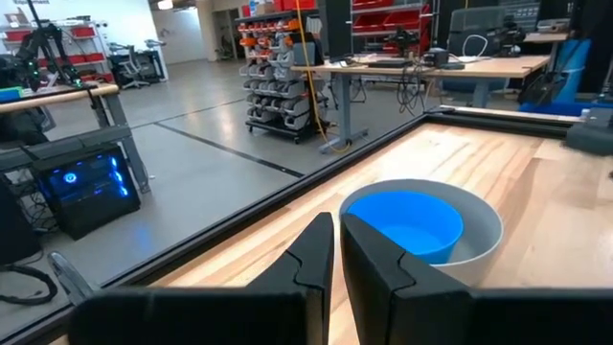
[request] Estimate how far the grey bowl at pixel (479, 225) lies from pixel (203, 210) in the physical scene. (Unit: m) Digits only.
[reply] 1.85
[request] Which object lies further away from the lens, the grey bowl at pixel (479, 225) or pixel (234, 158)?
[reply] pixel (234, 158)
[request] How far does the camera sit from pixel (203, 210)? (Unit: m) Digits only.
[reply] 1.96
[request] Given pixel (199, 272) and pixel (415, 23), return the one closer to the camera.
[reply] pixel (199, 272)
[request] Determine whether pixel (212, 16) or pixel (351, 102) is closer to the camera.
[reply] pixel (351, 102)
